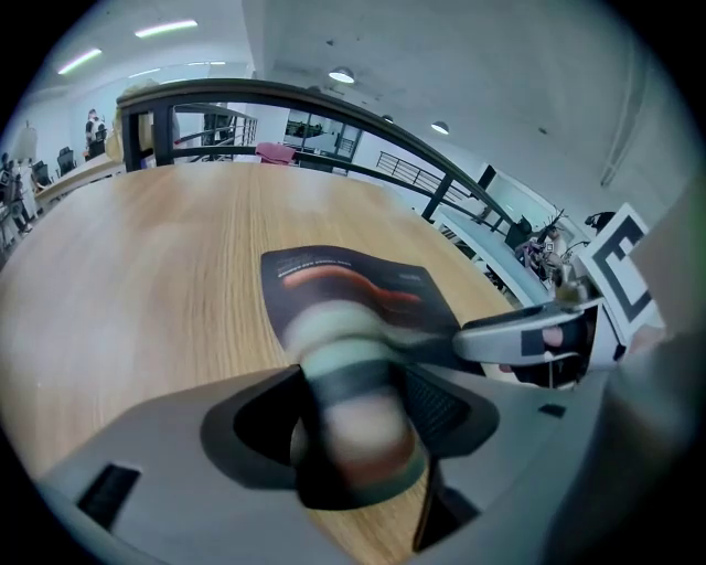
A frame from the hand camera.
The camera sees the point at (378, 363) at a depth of 10.3cm.
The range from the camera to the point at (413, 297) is 19.0cm.
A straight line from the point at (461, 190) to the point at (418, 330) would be 581.8cm long.
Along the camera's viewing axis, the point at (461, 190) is 409.8cm out.
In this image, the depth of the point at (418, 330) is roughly 15.4cm.
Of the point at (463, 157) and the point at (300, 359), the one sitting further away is the point at (463, 157).
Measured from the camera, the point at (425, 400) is 6.4cm away.
